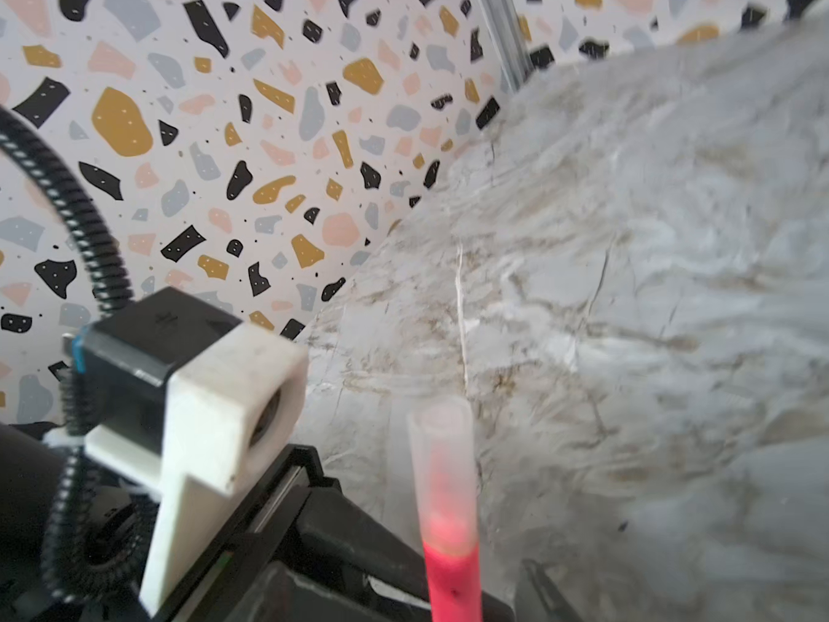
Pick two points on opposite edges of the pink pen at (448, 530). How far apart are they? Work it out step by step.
Actual size ≈ 1.4 cm
Edges: (421, 533), (477, 528)
Size in the image = √((477 − 421)² + (533 − 528)²) = 56 px
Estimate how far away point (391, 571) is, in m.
0.140
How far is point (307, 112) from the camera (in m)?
0.580
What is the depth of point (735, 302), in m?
0.284
